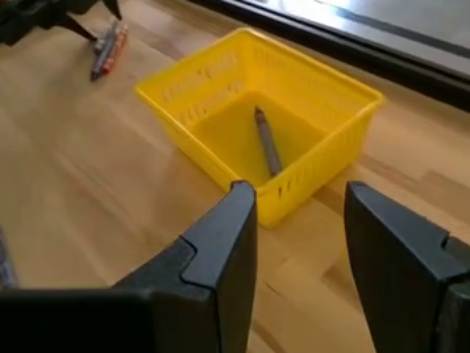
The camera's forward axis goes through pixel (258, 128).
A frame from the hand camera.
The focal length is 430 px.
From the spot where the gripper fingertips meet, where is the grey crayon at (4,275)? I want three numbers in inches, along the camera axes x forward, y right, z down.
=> (6.6, -7.1, 3.1)
